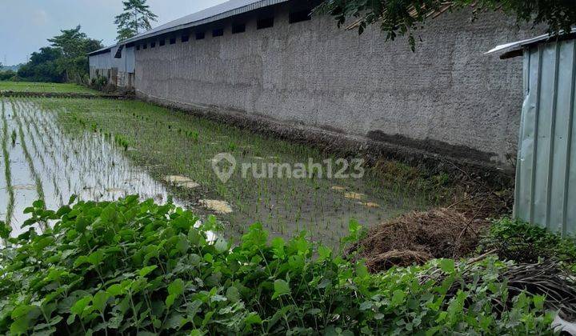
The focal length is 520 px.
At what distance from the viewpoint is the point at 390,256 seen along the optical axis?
164 inches

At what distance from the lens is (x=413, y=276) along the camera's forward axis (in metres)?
2.65

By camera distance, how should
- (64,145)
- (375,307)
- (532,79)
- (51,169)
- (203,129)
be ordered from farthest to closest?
(203,129), (64,145), (51,169), (532,79), (375,307)

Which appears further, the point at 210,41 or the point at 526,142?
the point at 210,41

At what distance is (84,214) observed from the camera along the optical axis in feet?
8.29

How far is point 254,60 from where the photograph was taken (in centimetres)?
1338

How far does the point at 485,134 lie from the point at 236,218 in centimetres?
351

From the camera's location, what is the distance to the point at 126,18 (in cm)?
4847

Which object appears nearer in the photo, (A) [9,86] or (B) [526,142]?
(B) [526,142]

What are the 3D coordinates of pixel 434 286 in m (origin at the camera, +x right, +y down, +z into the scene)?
(0.78, 0.63, 2.74)

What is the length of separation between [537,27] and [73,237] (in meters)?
5.78

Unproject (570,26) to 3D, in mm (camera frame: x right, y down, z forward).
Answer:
(1492, -747, 2725)

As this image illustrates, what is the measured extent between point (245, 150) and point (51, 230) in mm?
8097

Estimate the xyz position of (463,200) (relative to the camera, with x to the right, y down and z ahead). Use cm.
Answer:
(197, 36, 578)

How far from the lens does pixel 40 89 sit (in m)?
33.5

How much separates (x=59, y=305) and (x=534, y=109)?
434 cm

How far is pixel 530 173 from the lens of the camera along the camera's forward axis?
478 centimetres

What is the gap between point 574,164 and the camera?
4309mm

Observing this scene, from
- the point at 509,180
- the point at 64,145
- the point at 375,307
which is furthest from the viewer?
the point at 64,145

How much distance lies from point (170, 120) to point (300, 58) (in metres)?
6.35

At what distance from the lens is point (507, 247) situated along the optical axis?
12.8ft

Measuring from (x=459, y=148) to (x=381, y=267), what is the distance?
3.72 m

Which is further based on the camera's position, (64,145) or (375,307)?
(64,145)
